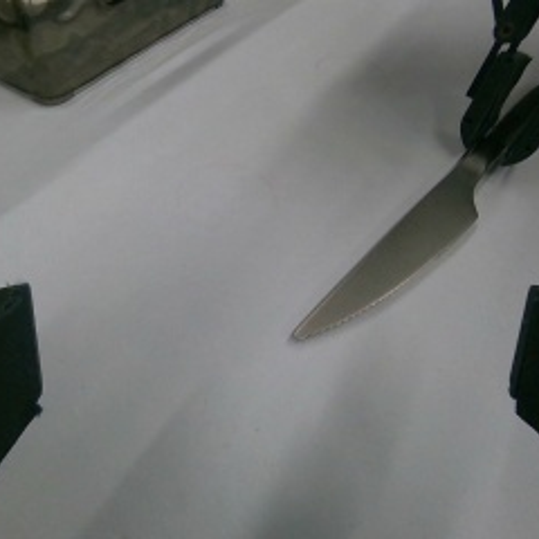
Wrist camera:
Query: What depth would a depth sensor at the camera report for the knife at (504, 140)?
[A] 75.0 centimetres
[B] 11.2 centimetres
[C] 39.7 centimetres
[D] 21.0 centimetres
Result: D
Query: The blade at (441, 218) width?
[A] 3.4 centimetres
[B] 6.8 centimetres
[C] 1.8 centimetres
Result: C
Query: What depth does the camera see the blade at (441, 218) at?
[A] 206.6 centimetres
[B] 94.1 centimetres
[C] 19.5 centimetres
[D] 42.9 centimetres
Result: C
